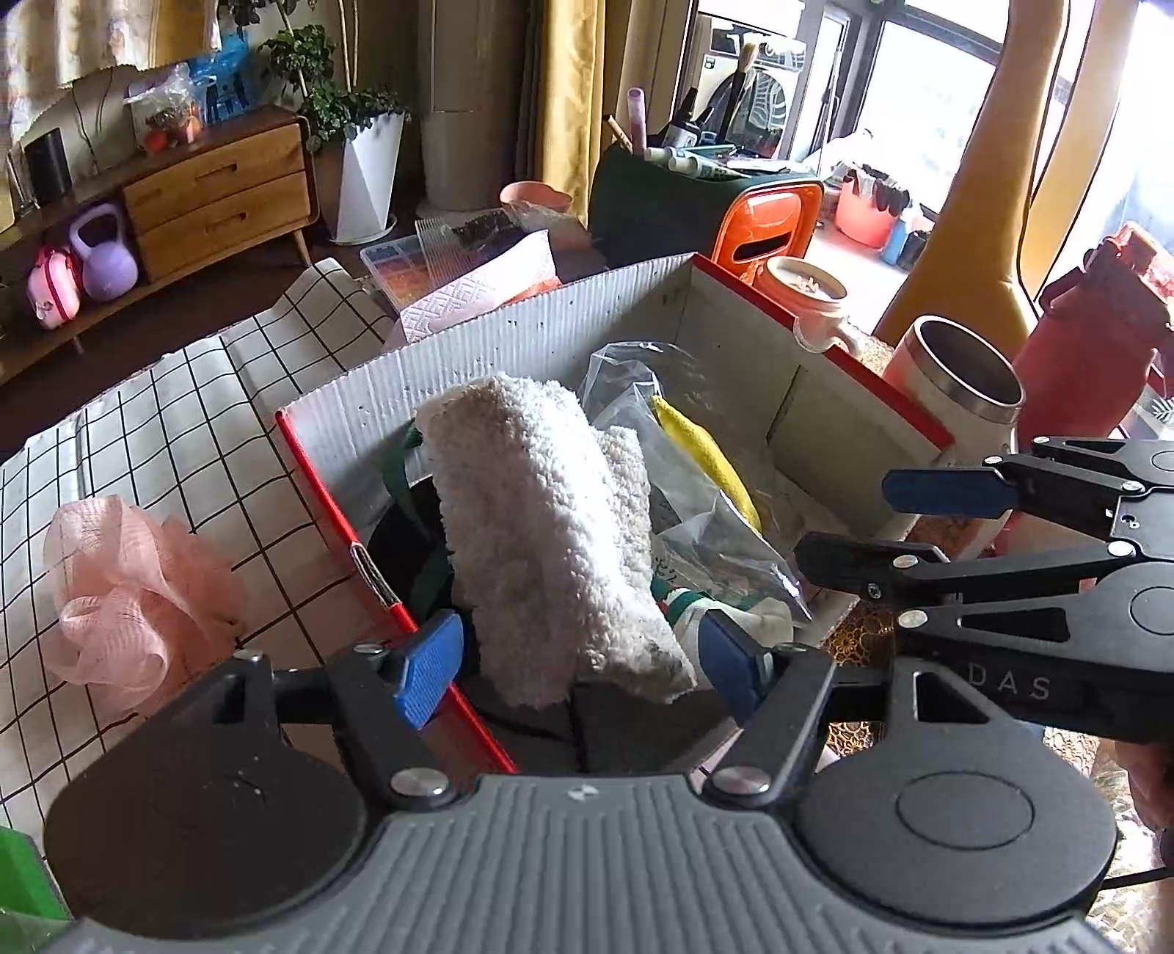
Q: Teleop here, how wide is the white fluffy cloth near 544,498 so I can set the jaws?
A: The physical width of the white fluffy cloth near 544,498 comes out to 7.7 cm.
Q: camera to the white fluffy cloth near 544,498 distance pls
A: The z-distance from the camera to the white fluffy cloth near 544,498 is 17.6 cm.
